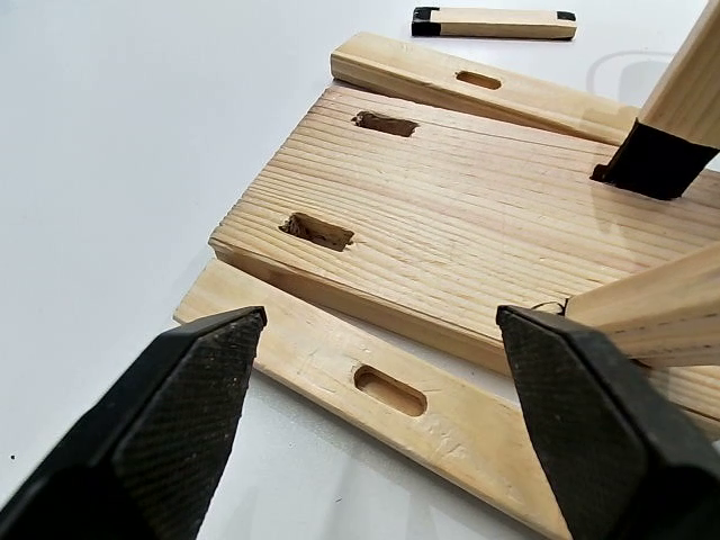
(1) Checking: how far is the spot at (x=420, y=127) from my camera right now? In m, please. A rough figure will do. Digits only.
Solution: 0.21
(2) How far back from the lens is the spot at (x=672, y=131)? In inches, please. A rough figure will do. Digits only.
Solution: 6
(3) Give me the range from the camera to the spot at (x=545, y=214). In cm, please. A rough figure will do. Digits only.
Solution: 17
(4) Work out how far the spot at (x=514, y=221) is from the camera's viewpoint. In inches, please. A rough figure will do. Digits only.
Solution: 7
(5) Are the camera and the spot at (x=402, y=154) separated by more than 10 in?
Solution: No
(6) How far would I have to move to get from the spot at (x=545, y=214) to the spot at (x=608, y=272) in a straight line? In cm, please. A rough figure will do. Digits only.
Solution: 4
